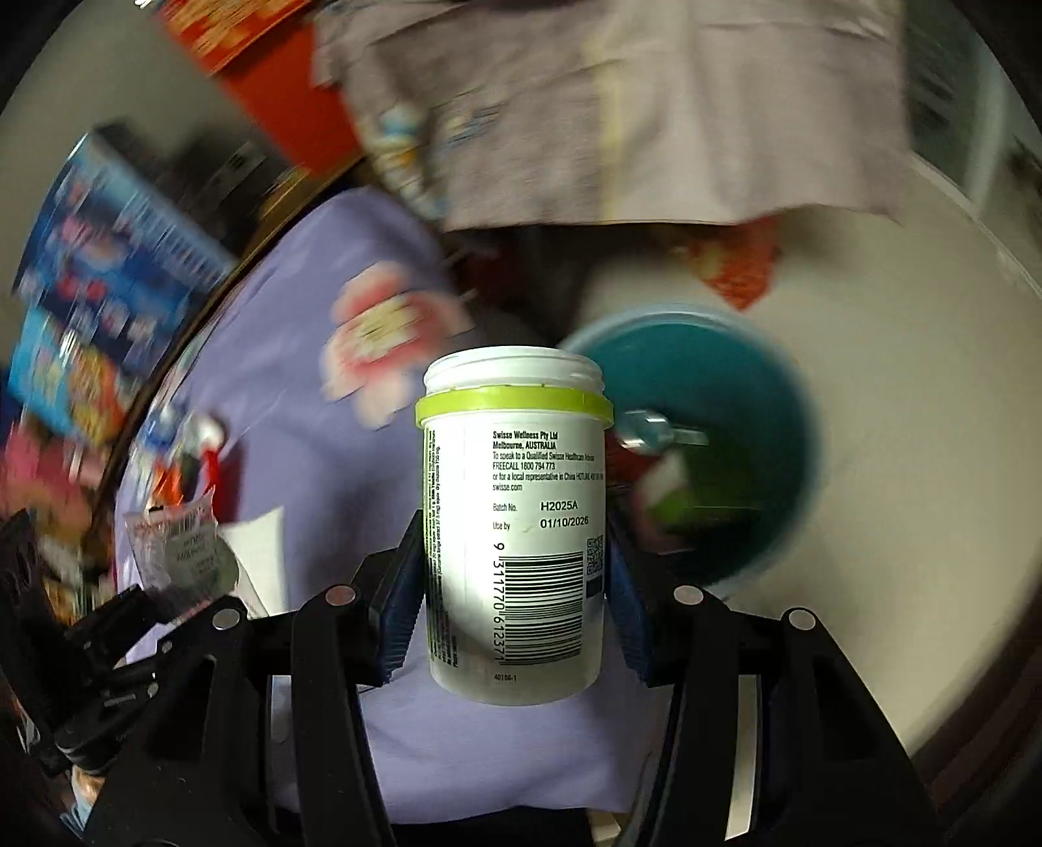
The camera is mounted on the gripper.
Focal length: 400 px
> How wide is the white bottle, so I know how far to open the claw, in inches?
1.8 in
